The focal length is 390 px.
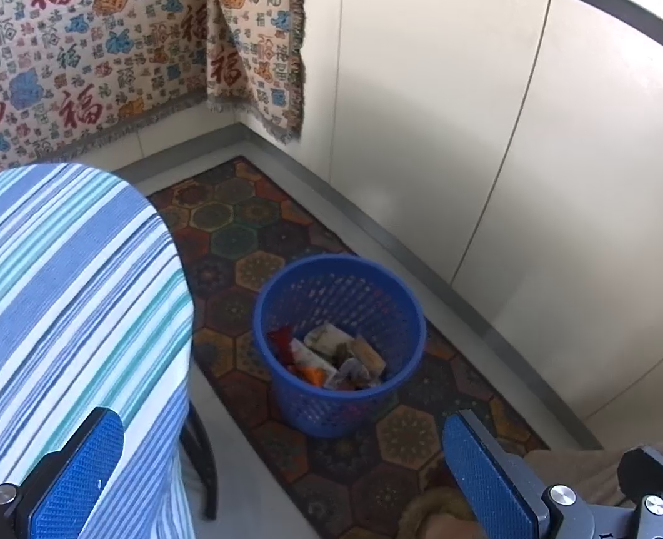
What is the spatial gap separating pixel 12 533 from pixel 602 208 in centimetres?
64.2

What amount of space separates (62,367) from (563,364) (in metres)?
0.77

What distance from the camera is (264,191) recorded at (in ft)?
3.64

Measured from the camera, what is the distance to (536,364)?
68.2cm

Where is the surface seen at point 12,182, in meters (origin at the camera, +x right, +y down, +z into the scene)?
(-0.430, -0.134, 0.390)

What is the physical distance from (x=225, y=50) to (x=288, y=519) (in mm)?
1098

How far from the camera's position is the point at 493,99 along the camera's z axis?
53.4cm

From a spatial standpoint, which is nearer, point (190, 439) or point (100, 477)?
point (100, 477)

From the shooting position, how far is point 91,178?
0.40 metres

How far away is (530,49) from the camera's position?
43.8 centimetres

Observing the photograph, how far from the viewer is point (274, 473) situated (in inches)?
24.07

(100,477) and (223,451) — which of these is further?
(223,451)

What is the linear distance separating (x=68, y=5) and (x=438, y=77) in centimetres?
82.0

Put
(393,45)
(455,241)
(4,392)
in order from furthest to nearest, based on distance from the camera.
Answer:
(455,241) > (393,45) > (4,392)

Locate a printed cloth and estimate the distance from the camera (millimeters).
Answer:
(65, 70), 686 millimeters

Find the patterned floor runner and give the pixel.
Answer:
(347, 463)

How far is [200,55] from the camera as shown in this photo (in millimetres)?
939

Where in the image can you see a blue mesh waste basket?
[340, 344]

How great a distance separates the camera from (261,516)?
56.0 centimetres

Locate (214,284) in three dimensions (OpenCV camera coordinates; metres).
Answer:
(-0.272, 0.034, 0.869)
